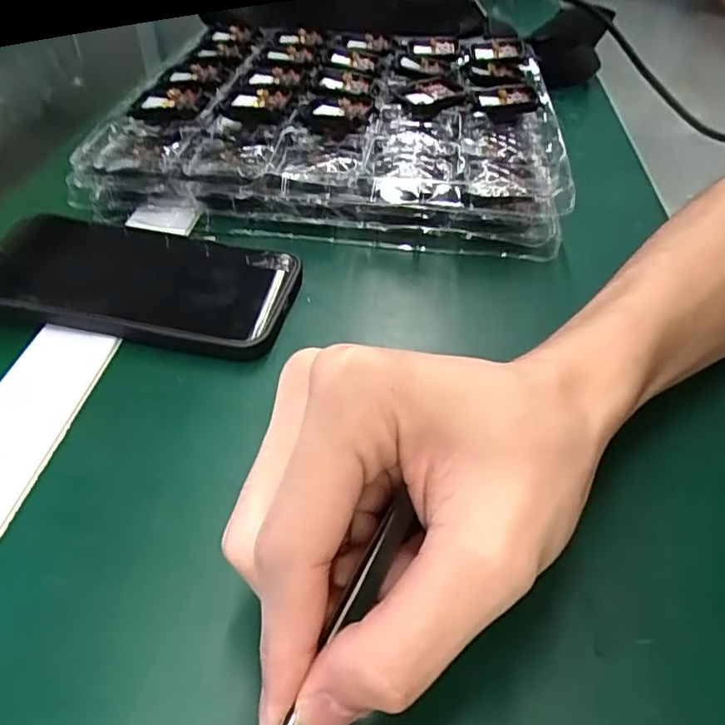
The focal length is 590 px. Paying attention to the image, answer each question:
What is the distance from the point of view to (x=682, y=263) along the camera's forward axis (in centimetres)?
24.9

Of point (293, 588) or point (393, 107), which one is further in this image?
point (393, 107)

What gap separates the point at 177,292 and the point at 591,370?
0.200 m

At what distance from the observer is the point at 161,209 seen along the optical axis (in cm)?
35.5

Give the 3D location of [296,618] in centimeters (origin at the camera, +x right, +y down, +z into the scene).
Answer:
(-1.6, 6.4, 14.7)

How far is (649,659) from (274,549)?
12.9cm

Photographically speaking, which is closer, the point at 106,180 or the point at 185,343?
the point at 185,343

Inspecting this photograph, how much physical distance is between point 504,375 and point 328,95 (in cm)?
29.5

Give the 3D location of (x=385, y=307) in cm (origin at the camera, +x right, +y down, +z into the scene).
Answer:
(1.2, -2.9, 31.4)

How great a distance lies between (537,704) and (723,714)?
0.184ft

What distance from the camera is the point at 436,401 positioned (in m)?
0.160

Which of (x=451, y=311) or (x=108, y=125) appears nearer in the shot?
(x=451, y=311)

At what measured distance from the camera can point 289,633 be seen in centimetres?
14.8

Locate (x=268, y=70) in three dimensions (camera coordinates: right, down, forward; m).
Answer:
(-0.070, -0.216, 0.438)

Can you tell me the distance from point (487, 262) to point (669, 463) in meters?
0.152

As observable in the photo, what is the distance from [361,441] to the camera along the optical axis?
150 mm

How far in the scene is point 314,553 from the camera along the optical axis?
14.6cm

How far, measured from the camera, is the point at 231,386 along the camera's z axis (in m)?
0.265

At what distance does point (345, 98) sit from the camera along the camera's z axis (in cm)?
39.6

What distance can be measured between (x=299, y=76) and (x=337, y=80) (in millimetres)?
30

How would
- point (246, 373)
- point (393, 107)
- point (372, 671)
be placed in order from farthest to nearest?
1. point (393, 107)
2. point (246, 373)
3. point (372, 671)

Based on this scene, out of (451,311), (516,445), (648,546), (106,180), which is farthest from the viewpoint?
(106,180)

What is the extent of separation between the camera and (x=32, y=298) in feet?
0.927
